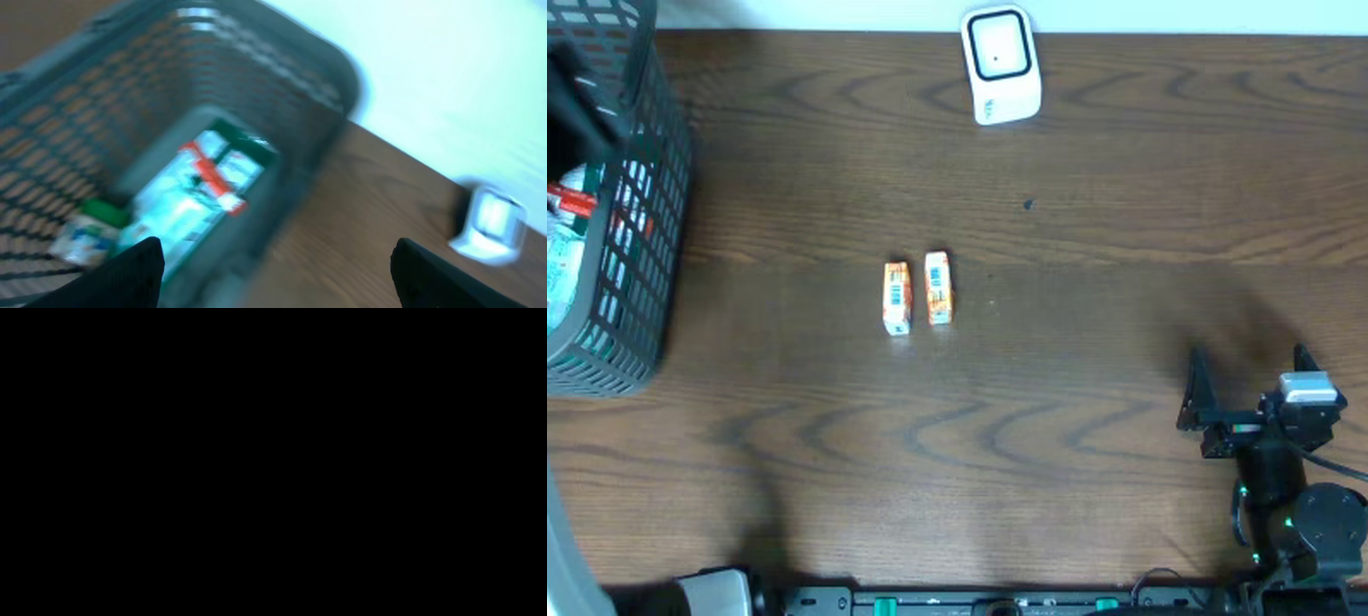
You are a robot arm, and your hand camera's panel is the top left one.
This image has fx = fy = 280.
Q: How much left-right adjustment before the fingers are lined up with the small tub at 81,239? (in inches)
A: Left: 10.3 inches
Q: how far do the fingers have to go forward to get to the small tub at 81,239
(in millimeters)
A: 211 millimeters
